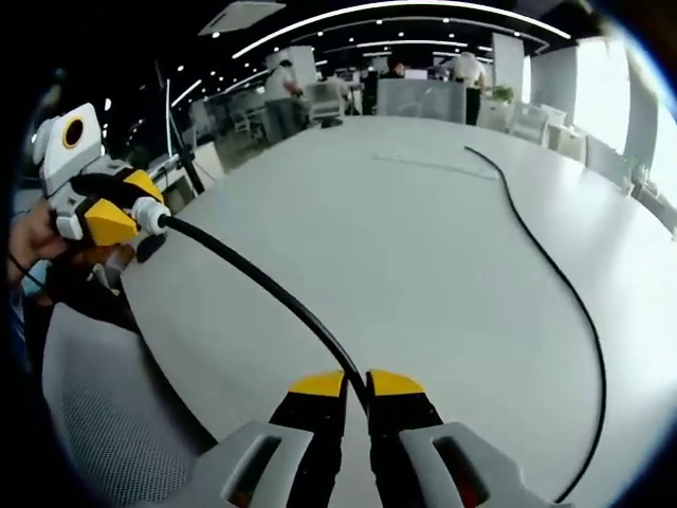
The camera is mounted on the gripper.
<question>Less than 20 cm from the camera: is that where point 508,212 is?</question>
<answer>Nope.</answer>
<question>Does the gap between the lens and point 212,118 exceed 800 cm?</question>
<answer>Nope.</answer>
<question>i need the depth for point 487,293
Use cm.</question>
<answer>Its depth is about 20.6 cm.</answer>
<question>Please give distance of point 321,219 from point 378,282. Use cm.</question>
<answer>My estimate is 14.9 cm.</answer>
<question>Say how far point 371,378 is from point 508,212. Use cm.</question>
<answer>Estimated: 35.5 cm.</answer>
<question>Find which of point 371,378 and point 315,93 lies farther from the camera.</question>
<answer>Point 315,93, by depth.</answer>
